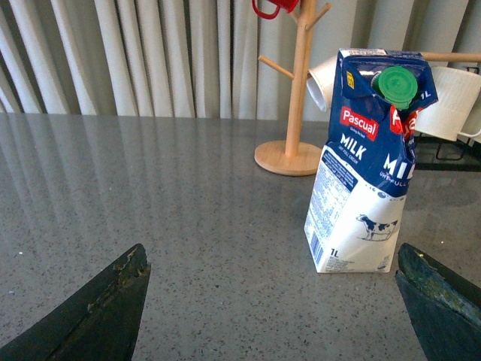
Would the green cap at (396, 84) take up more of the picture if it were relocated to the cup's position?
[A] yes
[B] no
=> B
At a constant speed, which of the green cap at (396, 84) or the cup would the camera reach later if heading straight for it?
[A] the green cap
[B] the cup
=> B
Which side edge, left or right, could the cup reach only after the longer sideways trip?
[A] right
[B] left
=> B
